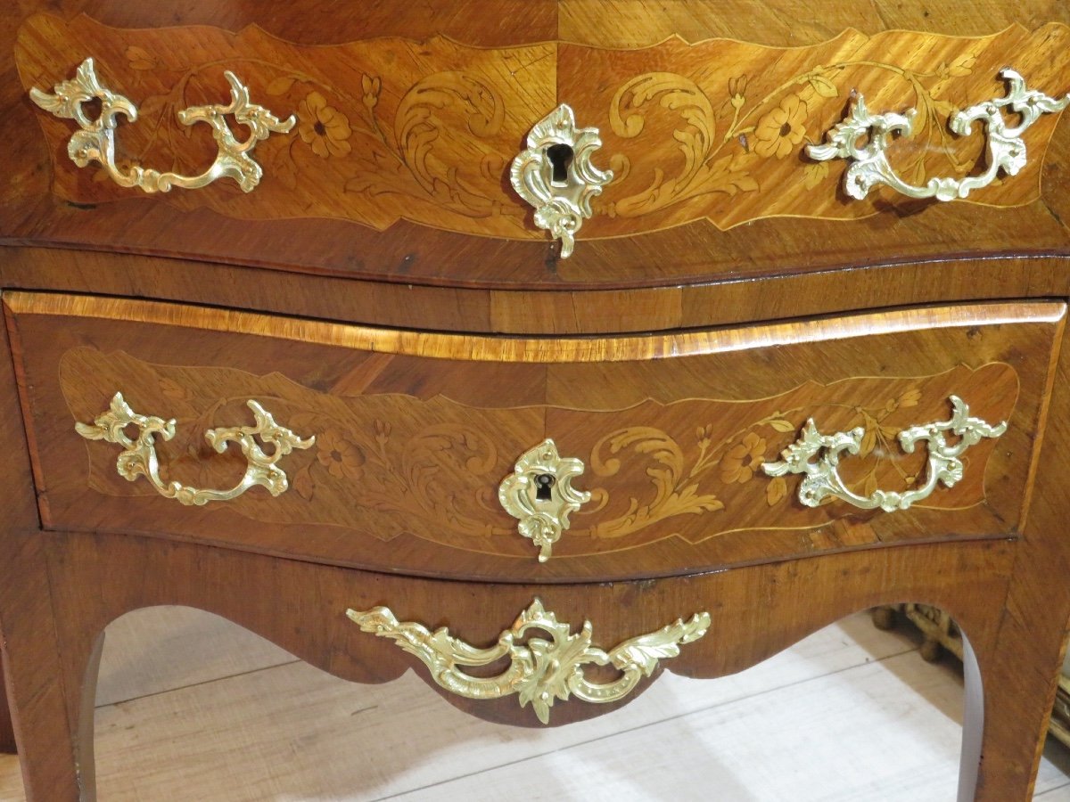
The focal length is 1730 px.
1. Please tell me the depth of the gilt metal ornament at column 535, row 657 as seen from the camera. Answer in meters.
1.047 meters, roughly.
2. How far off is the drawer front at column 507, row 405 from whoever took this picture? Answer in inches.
38.2 inches or so.
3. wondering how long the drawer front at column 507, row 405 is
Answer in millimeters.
around 576 millimeters
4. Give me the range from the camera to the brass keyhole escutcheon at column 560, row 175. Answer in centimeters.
It's about 91.9 centimeters away.
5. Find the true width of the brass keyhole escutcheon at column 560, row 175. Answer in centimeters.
5.4 centimeters or so.
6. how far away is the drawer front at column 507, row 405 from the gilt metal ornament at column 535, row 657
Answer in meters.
0.171 meters
